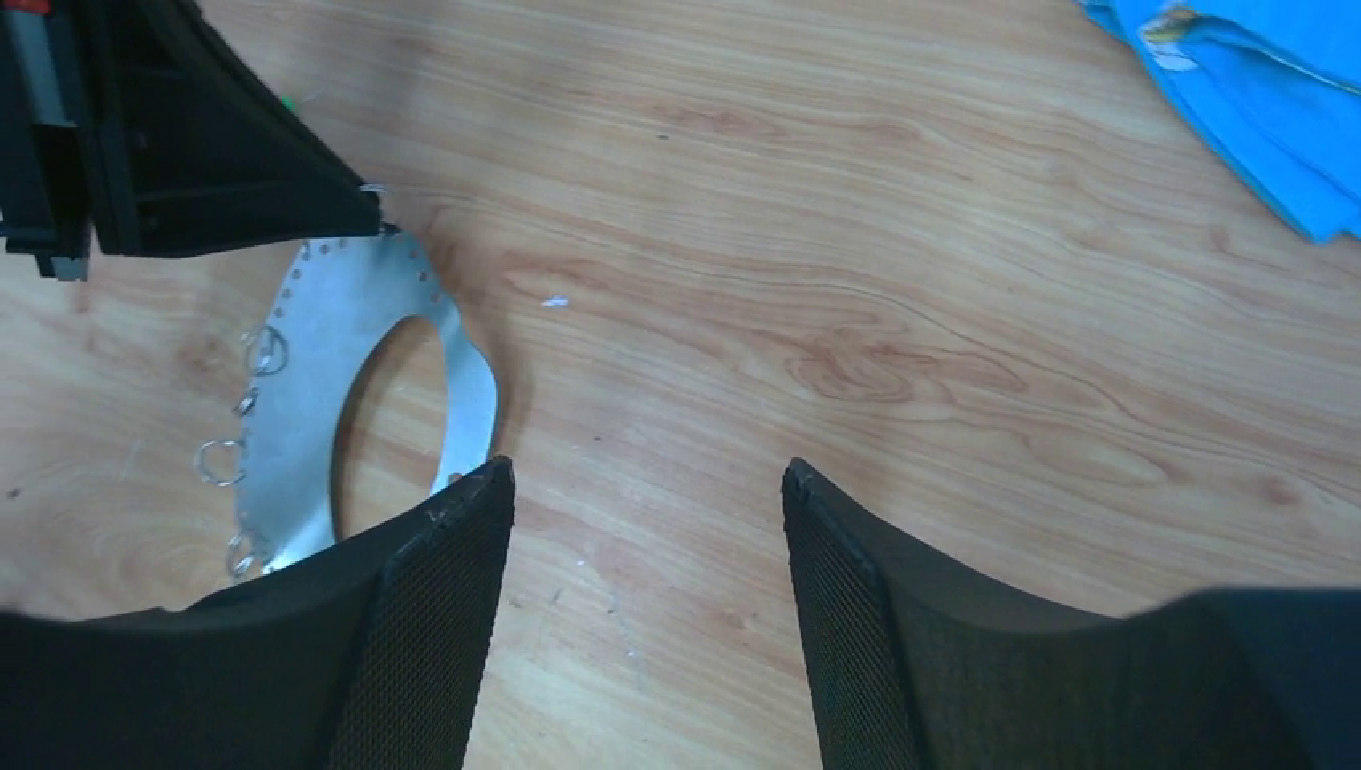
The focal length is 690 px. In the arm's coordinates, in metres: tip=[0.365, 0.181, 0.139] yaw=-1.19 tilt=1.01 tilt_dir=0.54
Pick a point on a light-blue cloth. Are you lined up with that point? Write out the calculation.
Light-blue cloth: at (1263, 95)
Going straight down, the gripper lands at: (736, 470)
Offset right in the picture ≈ 0.173 m
Offset up in the picture ≈ 0.117 m
Picture right, in the arm's axes = (cos(yaw), sin(yaw)) = (cos(-1.19), sin(-1.19)) = (0.372, -0.928)
Picture up, in the arm's axes = (-sin(yaw), cos(yaw)) = (0.928, 0.372)
Move = offset right · picture right + offset up · picture up = 0.173 · (0.372, -0.928) + 0.117 · (0.928, 0.372) = (0.173, -0.117) m
Goal = tip + move = (0.365, 0.181) + (0.173, -0.117) = (0.538, 0.064) m
Distance to move = √(0.173² + (-0.117)²) = 0.209 m
Lined up (within 0.02 m)? 0.209 ≥ 0.02, so no
